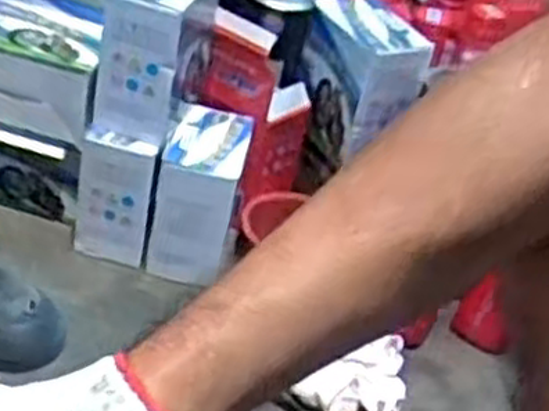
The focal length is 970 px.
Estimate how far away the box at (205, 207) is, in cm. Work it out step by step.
Edges: (214, 110), (176, 283)
Physical size ≈ 18.6 cm
Size in pixels = sqrt((214 - 176)^2 + (283 - 110)^2) = 177 px
Depth = focal length * physical size / size in pixels = 970 * 18.6 / 177 = 101.9 cm
